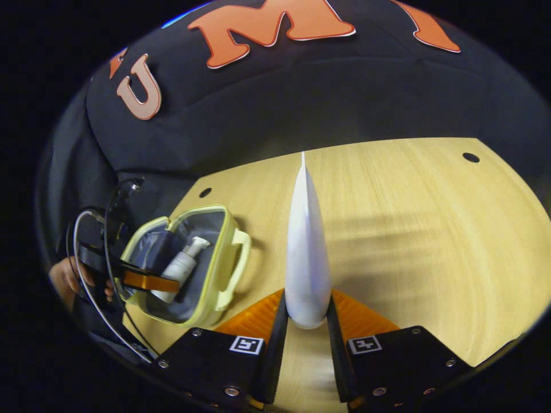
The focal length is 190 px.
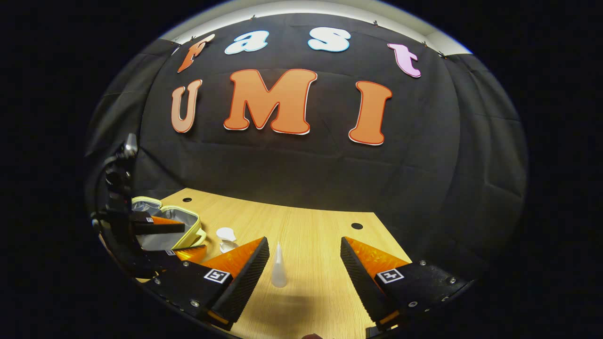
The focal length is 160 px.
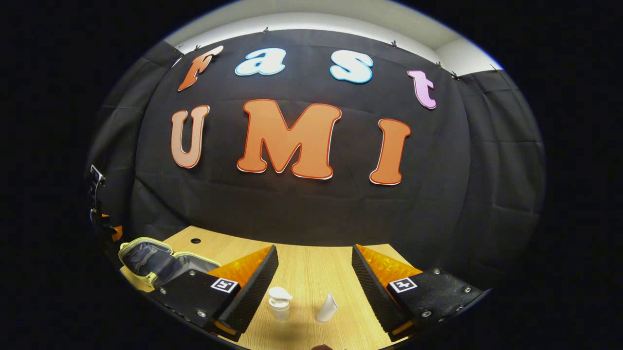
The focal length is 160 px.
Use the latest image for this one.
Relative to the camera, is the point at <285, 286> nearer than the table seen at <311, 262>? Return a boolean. true
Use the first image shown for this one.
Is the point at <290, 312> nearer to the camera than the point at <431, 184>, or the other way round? the point at <290, 312>
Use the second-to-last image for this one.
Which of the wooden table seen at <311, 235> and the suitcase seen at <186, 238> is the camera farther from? the wooden table
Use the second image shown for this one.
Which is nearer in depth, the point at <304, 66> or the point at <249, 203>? the point at <304, 66>
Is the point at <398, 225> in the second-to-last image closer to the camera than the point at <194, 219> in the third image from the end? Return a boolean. false
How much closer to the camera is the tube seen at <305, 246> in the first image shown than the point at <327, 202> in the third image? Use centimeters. 49.8 cm
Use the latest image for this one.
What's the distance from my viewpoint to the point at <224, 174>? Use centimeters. around 55.3 cm
